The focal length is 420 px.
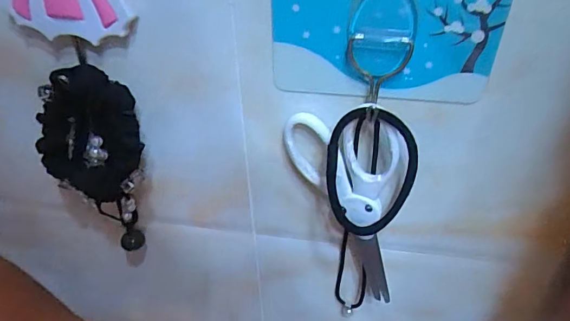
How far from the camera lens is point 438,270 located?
256 millimetres

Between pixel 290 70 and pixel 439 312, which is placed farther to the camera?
pixel 439 312

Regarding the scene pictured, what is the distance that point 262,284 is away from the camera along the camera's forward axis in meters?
0.30

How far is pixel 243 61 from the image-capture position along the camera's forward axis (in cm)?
19.8

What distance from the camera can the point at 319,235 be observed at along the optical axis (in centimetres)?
25.6

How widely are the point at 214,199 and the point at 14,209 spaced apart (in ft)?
0.52

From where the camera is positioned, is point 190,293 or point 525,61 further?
point 190,293

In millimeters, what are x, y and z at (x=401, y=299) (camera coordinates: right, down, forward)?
(77, 92, 277)

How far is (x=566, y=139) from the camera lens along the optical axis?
19.1 centimetres

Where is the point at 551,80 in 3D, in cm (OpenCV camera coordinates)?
(11.3, -3.4, 17.6)

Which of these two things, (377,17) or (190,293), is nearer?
(377,17)

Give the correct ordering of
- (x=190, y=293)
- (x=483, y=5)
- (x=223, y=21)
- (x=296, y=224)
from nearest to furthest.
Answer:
(x=483, y=5)
(x=223, y=21)
(x=296, y=224)
(x=190, y=293)

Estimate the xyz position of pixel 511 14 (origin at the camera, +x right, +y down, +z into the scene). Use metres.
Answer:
(0.088, -0.057, 0.161)

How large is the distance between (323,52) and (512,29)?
0.250 feet

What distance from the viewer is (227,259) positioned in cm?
29.0

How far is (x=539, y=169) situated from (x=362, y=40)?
110mm

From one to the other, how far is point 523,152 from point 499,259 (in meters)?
0.08

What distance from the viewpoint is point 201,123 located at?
22.2 centimetres

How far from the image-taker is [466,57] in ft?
0.58

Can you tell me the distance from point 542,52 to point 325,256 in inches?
6.44

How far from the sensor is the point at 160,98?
0.22 m

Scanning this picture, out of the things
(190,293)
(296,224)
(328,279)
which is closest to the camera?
(296,224)

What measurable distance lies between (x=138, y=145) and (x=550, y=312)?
10.46 inches
